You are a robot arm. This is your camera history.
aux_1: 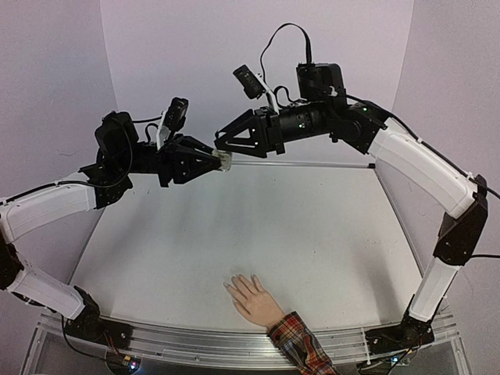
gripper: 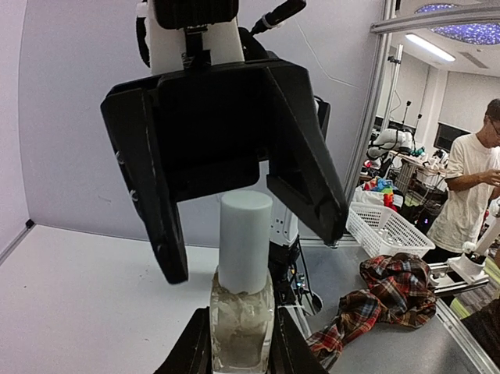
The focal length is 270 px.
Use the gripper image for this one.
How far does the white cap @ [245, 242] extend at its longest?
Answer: Maybe 3.2 centimeters.
